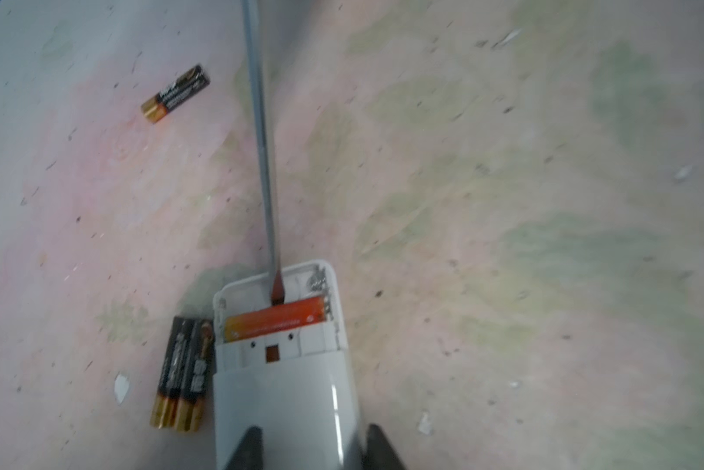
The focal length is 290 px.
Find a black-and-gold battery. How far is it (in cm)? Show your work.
Pixel: (193, 80)
Edge pixels: (144, 116), (205, 72)
Span in the image = sqrt((205 - 144)**2 + (116 - 72)**2) = 75 px
True span ~ 4.4 cm
Depth = focal length * true span / span in the image = 290 * 4.4 / 75 = 17.0 cm
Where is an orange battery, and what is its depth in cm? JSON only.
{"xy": [301, 313], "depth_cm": 10.7}
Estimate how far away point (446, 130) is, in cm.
12.4
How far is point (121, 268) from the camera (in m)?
0.16
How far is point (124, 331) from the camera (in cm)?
15.1
